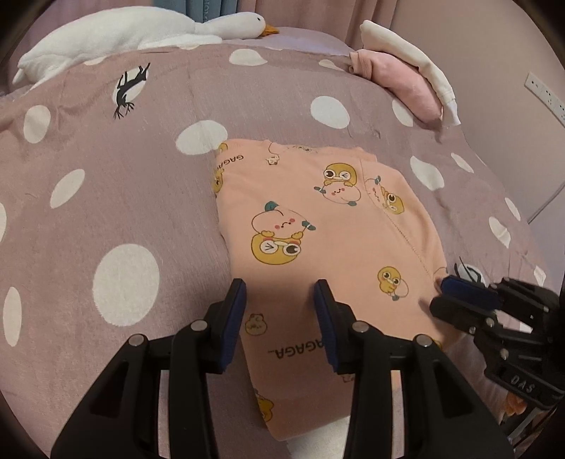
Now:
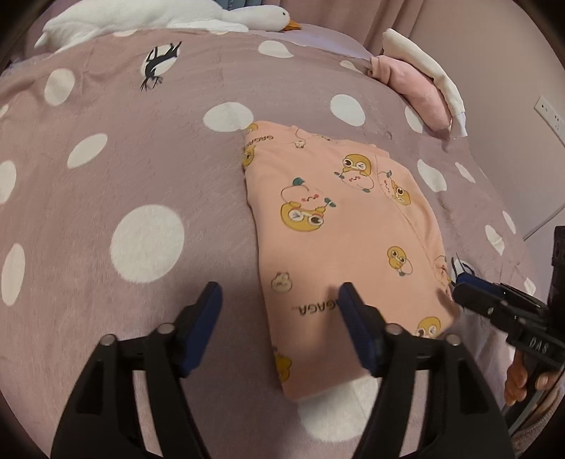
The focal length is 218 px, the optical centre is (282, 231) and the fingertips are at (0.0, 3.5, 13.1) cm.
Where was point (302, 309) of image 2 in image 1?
[279, 352]
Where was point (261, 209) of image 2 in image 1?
[230, 242]
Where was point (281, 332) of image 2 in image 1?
[260, 375]
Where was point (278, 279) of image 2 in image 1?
[252, 321]
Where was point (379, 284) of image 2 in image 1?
[368, 315]
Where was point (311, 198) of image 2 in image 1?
[286, 224]
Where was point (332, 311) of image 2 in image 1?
[312, 352]
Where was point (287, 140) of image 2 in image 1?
[258, 158]
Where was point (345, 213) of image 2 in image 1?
[328, 234]
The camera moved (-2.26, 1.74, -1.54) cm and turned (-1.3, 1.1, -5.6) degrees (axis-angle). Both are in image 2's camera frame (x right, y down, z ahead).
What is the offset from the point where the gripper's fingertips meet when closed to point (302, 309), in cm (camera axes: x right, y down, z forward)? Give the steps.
Same point in image 1: (279, 352)
Lens distortion: large, but it has little effect on this depth
Corrected for the turn = (279, 352) rotated by (1.3, -1.1, 5.6) degrees = (263, 345)
Disparity in x = 263 - 302 = -39 px
Pixels from centre = 263 - 282 = -19 px
Depth = (focal length · move right - pixels from centre · move ahead) / disparity = (218 · (-2.26) - (-19) · (-1.54)) / (-39) = (-492.68 - 29.26) / (-39) = -521.94 / (-39) = 13.4 cm
Right of the camera ≈ 1.3 cm
Down from the camera ≈ 5.1 cm
From the fingertips = (right, down, depth) - fingertips = (1.3, 5.1, 13.4) - (0.0, 3.5, 13.1) = (1.3, 1.6, 0.3) cm
Between the fingers? maybe
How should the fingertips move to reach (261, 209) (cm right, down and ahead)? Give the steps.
Same point in image 1: (230, 242)
Lens distortion: small
Corrected for the turn = (230, 242) rotated by (1.3, -1.1, 5.6) degrees = (225, 232)
Disparity in x = 225 - 261 = -36 px
Pixels from centre = 225 - 282 = -57 px
Depth = (focal length · move right - pixels from centre · move ahead) / disparity = (218 · (-2.26) - (-57) · (-1.54)) / (-36) = (-492.68 - 87.78) / (-36) = -580.46 / (-36) = 16.1 cm
Right of the camera = (x - centre x) · depth / focal length = (261 - 282) · 16.1 / 218 = -1.6 cm
Down from the camera = (y - centre y) · depth / focal length = (209 - 231) · 16.1 / 218 = -1.6 cm
From the fingertips = (right, down, depth) - fingertips = (-1.6, -1.6, 16.1) - (0.0, 3.5, 13.1) = (-1.6, -5.1, 3.0) cm
Between the fingers? no
